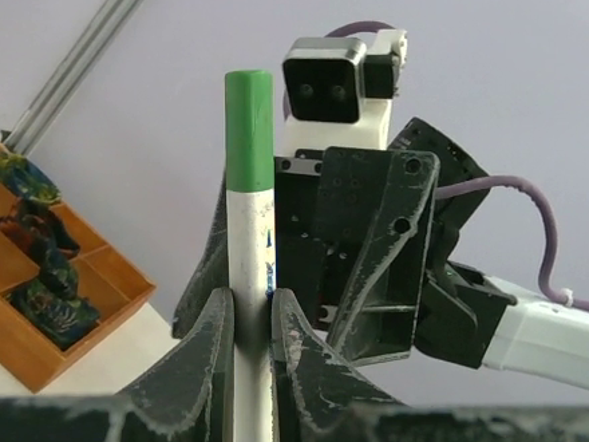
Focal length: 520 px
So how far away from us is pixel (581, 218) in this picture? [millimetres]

731 millimetres

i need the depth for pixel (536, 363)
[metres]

0.38 metres

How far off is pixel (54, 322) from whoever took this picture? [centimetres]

48 centimetres

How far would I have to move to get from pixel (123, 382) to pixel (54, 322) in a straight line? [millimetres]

134 millimetres

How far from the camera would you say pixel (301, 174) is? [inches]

12 inches

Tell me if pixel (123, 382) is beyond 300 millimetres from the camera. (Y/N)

Y

